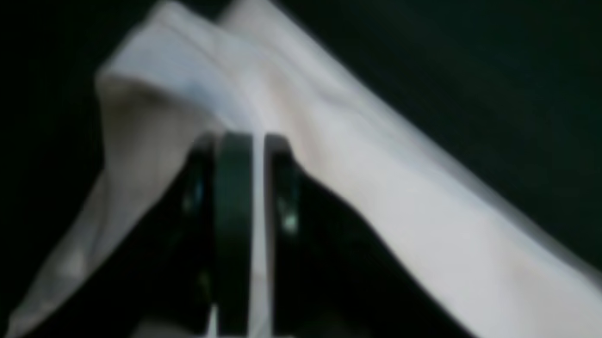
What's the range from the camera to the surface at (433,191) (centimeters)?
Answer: 20.2 cm
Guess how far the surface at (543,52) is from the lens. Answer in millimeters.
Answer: 194 mm
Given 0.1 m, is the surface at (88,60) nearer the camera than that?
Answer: no
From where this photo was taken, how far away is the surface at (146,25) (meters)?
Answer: 0.193 m
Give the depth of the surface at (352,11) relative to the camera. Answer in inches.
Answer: 7.5 in
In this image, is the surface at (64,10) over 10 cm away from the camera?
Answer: yes
